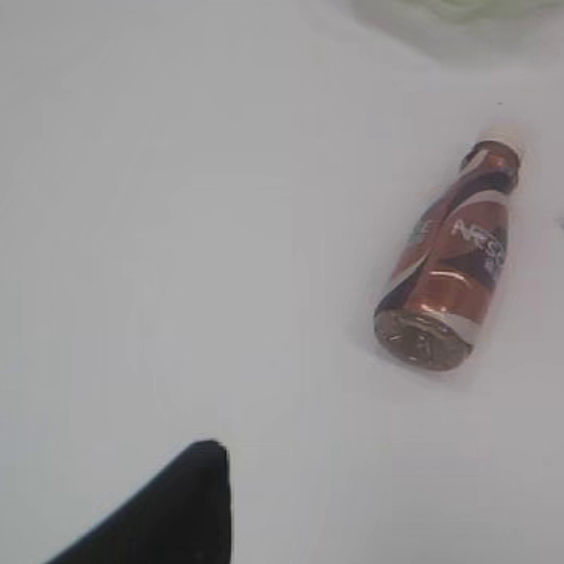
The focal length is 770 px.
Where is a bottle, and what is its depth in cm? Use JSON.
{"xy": [442, 285], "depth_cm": 40.8}
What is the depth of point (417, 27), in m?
0.576
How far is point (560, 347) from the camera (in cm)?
46.4
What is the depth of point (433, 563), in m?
0.398
